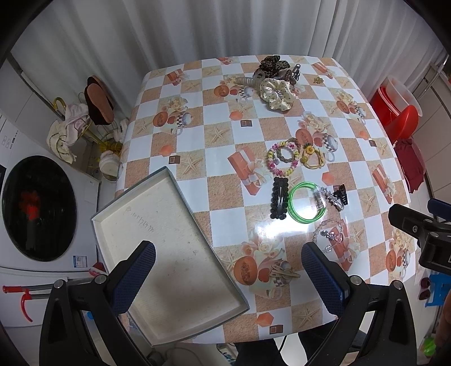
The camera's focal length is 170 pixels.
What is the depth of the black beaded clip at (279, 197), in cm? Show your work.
Real span ≈ 8.0 cm
Opposite edges: (278, 219), (281, 177)
Span in pixels = √((281 − 278)² + (219 − 177)²) = 42 px
Depth = focal length × real span / span in pixels = 170 × 8.0 / 42 = 32.4 cm
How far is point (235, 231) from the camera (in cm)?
30.3
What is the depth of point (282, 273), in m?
0.27
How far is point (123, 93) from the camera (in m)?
0.65
